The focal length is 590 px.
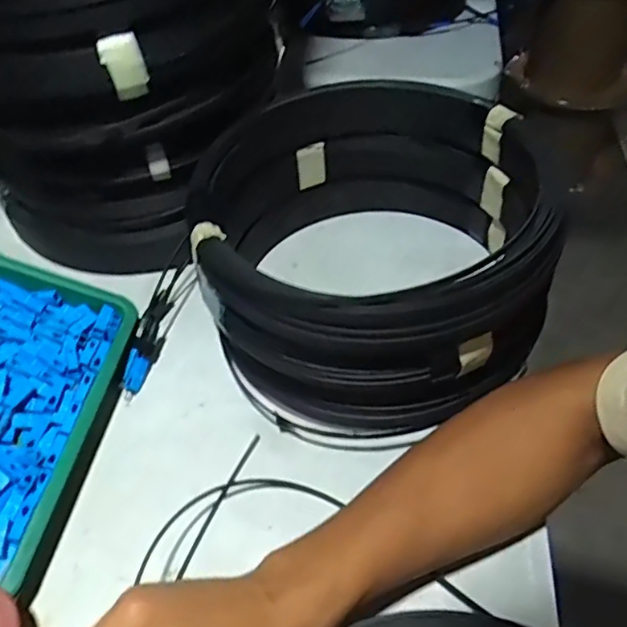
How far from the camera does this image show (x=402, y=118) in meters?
0.50

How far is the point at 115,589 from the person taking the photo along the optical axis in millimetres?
359

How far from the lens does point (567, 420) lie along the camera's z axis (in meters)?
0.34

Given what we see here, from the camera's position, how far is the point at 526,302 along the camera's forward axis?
14.85 inches

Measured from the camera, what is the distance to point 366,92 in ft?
1.59

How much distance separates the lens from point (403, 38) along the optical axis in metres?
0.86

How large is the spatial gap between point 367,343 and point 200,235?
5.07 inches

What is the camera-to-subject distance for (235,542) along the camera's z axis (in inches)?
14.89

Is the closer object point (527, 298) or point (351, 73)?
point (527, 298)

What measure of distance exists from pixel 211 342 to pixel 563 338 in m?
0.98

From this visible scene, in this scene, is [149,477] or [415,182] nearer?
[149,477]

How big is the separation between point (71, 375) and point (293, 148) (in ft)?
0.87

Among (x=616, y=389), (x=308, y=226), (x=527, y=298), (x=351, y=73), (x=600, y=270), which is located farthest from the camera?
(x=600, y=270)

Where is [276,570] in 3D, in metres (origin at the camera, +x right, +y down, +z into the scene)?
(-0.019, 0.130, 0.298)

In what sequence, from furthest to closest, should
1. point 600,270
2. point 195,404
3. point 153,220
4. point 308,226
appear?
point 600,270, point 308,226, point 153,220, point 195,404

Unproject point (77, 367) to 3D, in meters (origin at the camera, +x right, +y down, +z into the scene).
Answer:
(-0.177, 0.041, 0.444)

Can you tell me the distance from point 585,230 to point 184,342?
4.179ft

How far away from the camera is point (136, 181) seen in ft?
1.60

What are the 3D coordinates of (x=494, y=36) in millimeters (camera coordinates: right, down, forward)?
(266, -407, 867)

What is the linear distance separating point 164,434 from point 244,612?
182mm

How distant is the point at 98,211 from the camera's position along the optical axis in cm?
50.3

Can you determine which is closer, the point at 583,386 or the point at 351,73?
the point at 583,386

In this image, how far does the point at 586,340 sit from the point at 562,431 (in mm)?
1025
